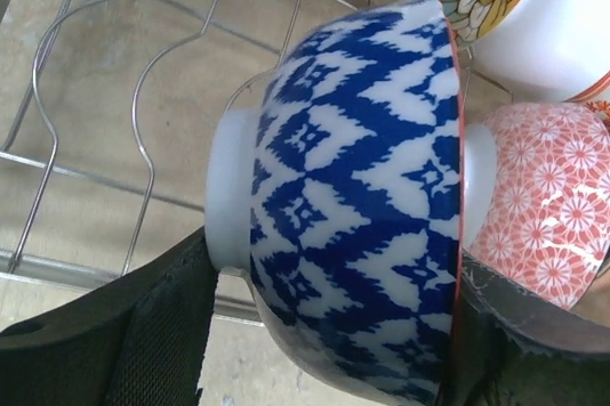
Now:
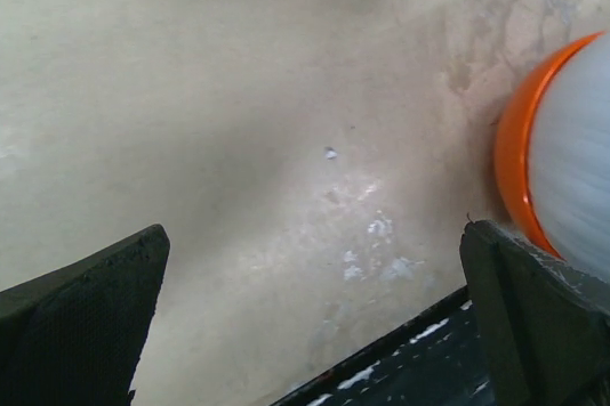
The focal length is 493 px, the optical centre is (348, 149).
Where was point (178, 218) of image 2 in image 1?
out of view
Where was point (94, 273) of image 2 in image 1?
on the gripper
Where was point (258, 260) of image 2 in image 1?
out of view
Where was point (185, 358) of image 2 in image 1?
out of view
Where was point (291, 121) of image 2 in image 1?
out of view
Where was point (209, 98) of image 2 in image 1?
out of view
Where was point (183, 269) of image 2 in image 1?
out of view
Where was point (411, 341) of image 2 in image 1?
out of view
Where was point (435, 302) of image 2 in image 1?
out of view
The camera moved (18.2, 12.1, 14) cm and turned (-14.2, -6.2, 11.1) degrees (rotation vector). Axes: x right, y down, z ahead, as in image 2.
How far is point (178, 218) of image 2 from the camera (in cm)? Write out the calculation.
Same point in image 1: out of view, so can't triangulate
Depth by eye ≈ 20.5 cm
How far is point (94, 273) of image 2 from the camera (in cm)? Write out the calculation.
Same point in image 1: it moves with the camera, so can't triangulate
Depth by eye ≈ 10.6 cm
